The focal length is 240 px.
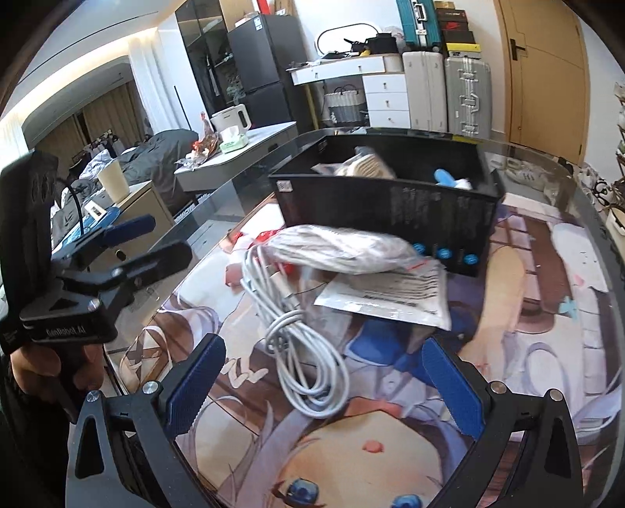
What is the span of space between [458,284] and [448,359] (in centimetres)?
10.3

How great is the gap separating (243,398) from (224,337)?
56 mm

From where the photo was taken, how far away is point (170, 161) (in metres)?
1.381

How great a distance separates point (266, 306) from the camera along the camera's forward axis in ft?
0.482

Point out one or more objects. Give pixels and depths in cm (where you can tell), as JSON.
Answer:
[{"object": "black box", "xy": [387, 211], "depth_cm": 16.4}, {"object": "flat silver packet", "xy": [391, 293], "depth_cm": 15.2}, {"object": "loose white cable coil", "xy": [309, 352]}]

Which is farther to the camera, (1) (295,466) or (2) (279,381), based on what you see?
(2) (279,381)

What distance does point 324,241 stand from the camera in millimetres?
140

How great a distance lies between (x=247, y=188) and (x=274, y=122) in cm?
215.6

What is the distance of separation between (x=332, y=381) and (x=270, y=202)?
261mm

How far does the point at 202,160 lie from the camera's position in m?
1.040

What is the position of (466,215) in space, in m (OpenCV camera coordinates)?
(0.093, -0.036, 0.135)

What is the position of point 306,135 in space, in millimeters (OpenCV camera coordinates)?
(-50, -376, 587)

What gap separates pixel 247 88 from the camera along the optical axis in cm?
183.7

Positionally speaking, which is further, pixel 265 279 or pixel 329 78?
pixel 329 78

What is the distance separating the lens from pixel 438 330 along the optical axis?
0.476 feet

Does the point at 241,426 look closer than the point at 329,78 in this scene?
Yes

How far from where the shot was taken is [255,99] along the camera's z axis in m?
1.910

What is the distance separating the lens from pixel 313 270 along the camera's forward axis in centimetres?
20.6
